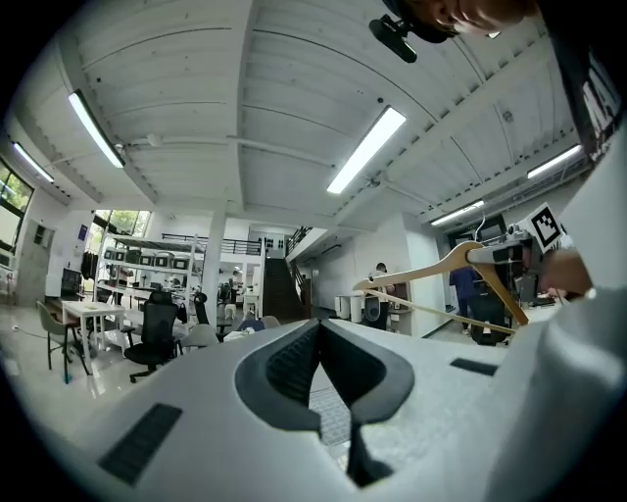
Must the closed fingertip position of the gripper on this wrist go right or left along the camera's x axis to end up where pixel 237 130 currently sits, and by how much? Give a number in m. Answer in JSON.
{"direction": "left", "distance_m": 0.757}

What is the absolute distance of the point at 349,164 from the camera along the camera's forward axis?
53.72 inches

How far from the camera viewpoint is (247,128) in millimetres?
1245

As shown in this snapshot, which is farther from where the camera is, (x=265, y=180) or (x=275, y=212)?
(x=275, y=212)

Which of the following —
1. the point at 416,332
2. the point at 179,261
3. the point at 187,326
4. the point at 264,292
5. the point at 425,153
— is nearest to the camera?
the point at 425,153

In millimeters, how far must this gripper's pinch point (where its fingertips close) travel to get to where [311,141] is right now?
1888

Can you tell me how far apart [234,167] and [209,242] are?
1.410m

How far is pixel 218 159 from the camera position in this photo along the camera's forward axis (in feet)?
5.198

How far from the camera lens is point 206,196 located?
231.4 cm

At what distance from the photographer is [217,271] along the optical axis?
2275 millimetres

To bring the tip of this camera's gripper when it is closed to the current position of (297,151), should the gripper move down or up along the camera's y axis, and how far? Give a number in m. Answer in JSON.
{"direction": "up", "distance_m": 1.112}

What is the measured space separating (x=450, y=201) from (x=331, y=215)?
8.775ft

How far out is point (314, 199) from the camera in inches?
104.98

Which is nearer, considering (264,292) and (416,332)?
(416,332)

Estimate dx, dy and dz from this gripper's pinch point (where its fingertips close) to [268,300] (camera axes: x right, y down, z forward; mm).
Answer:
(-1485, 1587, 4371)

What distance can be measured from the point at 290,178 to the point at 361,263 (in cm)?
290.4

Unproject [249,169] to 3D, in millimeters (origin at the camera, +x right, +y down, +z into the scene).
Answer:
(-928, -1135, 1841)

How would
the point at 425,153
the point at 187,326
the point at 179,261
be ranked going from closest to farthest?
1. the point at 425,153
2. the point at 187,326
3. the point at 179,261

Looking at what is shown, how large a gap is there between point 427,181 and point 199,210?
163.89 inches

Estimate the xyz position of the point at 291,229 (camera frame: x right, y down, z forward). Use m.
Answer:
(-0.971, -0.801, 5.995)

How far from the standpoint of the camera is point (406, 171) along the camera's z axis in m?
1.618

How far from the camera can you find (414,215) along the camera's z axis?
317.2 centimetres

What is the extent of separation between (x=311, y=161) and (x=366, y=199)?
1.106m

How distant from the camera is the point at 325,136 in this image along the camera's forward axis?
4.657 feet

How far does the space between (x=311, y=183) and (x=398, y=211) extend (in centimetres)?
209.7

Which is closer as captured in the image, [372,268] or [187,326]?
[187,326]

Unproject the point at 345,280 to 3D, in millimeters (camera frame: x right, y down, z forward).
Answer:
(945, 988, 4515)
